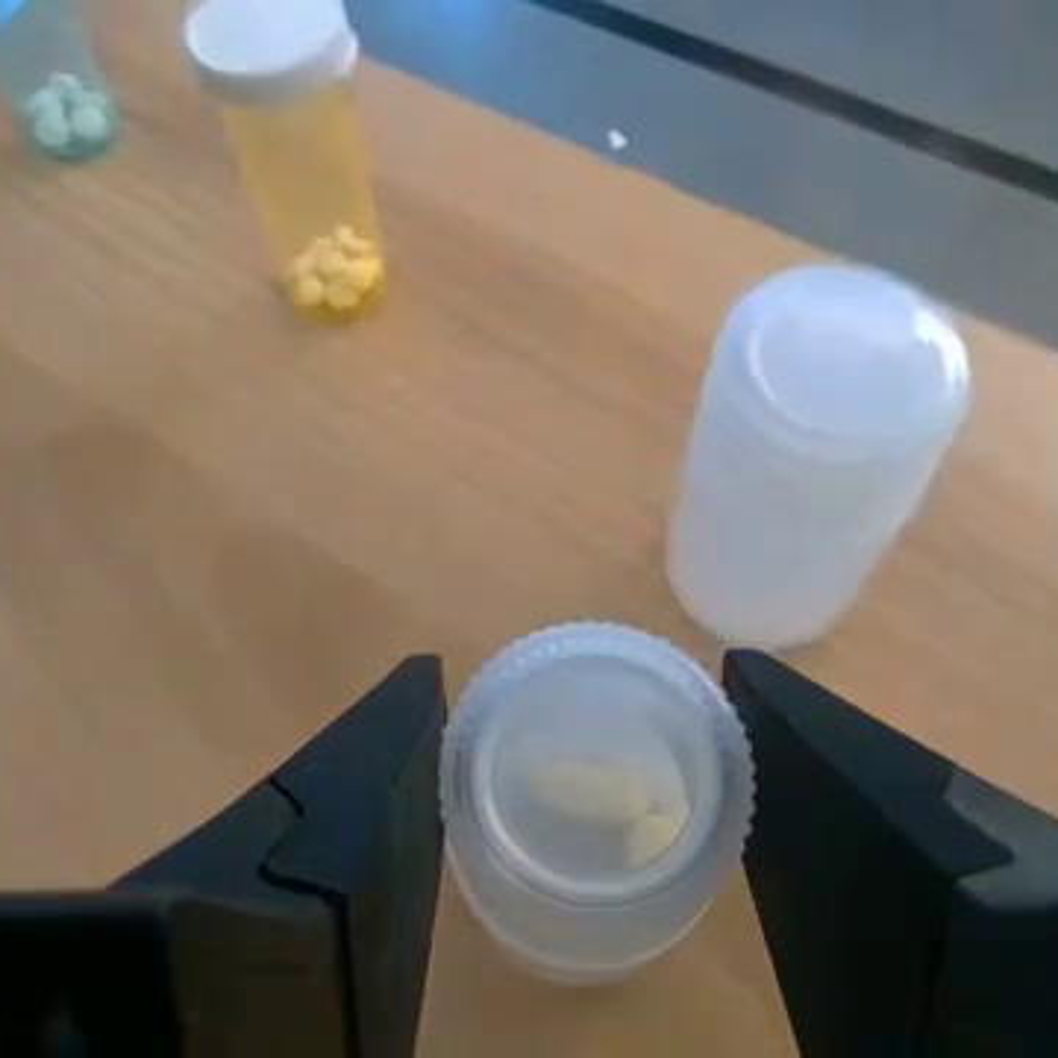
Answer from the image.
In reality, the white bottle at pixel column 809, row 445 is 35 mm wide.
